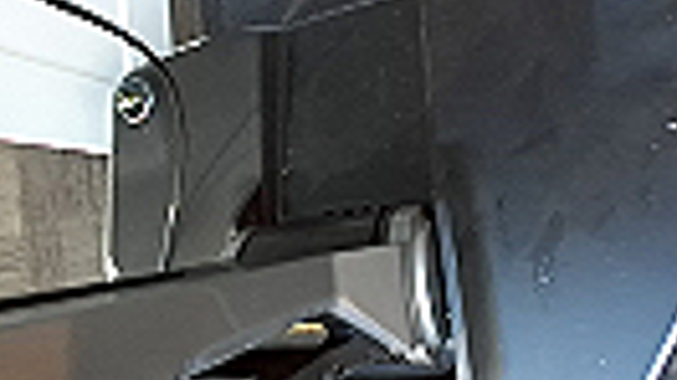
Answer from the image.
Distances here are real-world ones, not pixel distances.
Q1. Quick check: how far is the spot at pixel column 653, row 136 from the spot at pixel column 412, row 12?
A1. 27.0 cm

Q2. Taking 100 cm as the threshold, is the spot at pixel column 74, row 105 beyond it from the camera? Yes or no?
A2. No

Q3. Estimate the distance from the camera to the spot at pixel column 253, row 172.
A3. 49.0 cm

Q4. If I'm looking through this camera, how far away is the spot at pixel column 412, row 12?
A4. 48.9 cm

